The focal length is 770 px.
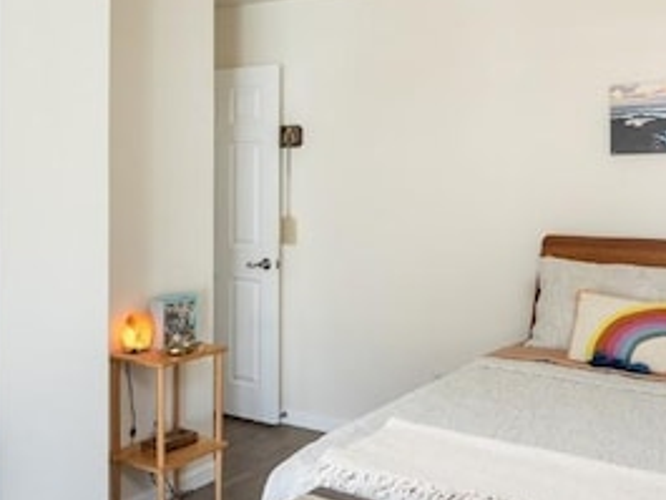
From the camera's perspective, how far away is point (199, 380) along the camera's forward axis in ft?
11.5

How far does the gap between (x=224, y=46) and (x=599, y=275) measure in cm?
260

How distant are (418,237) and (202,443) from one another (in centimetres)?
161

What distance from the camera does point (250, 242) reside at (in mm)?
4521

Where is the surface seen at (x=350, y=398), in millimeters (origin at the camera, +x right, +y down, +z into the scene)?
(92, 837, 4303)

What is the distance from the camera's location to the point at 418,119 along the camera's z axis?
4.07 meters

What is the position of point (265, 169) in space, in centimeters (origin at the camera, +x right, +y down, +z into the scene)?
(-39, -45, 444)

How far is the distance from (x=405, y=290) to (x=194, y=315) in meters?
1.27

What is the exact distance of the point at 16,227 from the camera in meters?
2.14

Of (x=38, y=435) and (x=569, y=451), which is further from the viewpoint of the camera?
(x=38, y=435)

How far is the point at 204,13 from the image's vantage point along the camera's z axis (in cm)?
350

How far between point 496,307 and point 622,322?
1031 millimetres

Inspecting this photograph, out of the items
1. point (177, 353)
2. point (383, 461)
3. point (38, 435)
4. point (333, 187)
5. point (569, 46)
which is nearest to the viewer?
point (383, 461)

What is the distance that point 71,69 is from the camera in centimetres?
232

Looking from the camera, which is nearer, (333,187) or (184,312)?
(184,312)

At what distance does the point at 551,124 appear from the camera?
12.2ft

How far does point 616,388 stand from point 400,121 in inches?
80.2

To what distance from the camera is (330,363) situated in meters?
4.36

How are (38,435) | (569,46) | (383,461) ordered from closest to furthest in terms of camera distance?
(383,461) < (38,435) < (569,46)

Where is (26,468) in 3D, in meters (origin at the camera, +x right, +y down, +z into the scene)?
(-0.89, 0.64, 2.17)

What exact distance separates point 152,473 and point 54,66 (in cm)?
163

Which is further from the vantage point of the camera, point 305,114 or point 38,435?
point 305,114

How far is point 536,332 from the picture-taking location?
129 inches
